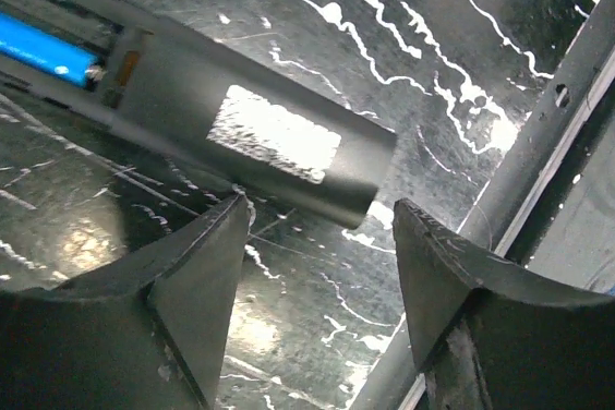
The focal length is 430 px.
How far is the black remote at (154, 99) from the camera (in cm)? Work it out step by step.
True size ~ 3.8 cm
Endpoints: (135, 142), (188, 29)
Size in the image = sqrt((188 - 135)**2 + (142 - 29)**2) = 125 px
Distance from the camera = focal length * true size / size in the image = 430 * 3.8 / 125 = 13.1 cm
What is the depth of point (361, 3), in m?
0.161
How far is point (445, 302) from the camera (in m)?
0.087
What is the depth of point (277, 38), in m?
0.151
